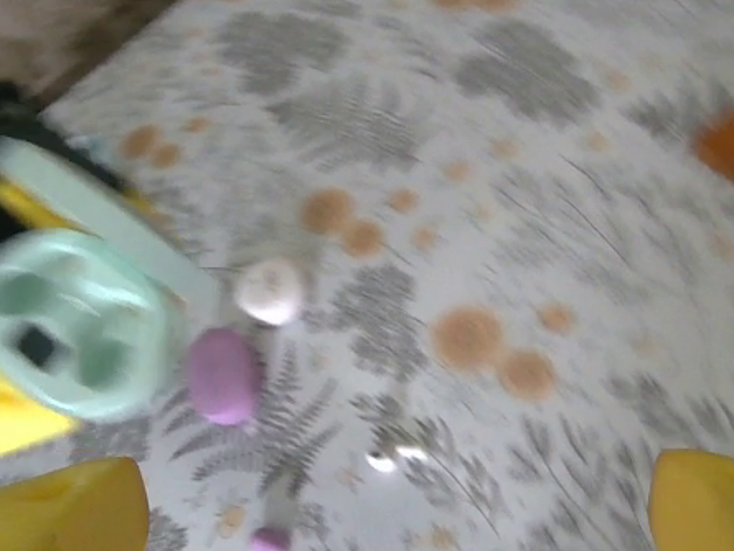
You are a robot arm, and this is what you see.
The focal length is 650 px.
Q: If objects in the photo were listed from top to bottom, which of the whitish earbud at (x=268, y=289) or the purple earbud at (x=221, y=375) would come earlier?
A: The whitish earbud
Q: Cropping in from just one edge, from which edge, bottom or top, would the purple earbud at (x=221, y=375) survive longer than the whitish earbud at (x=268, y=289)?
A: Top
